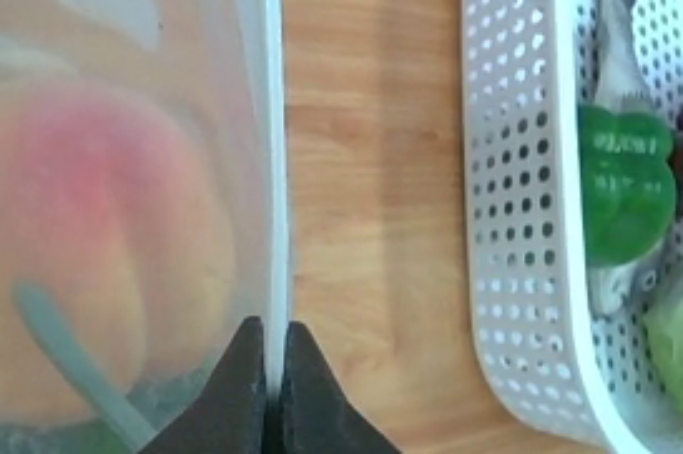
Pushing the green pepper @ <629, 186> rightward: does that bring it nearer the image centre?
no
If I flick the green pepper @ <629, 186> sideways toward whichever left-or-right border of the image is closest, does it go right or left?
right
